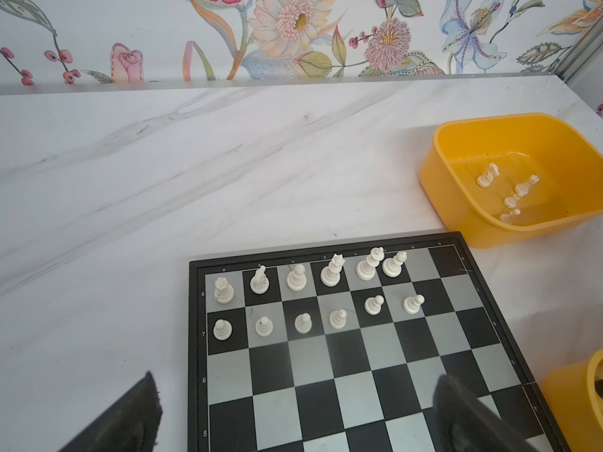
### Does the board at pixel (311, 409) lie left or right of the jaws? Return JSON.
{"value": "right"}

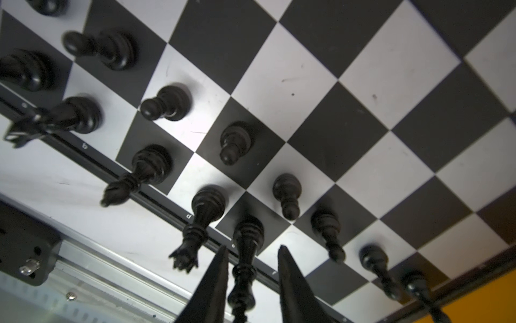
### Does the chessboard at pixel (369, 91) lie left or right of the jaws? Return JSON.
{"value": "right"}

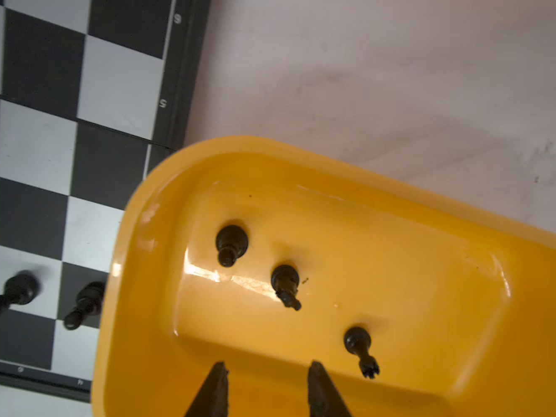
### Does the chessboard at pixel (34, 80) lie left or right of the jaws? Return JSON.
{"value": "left"}

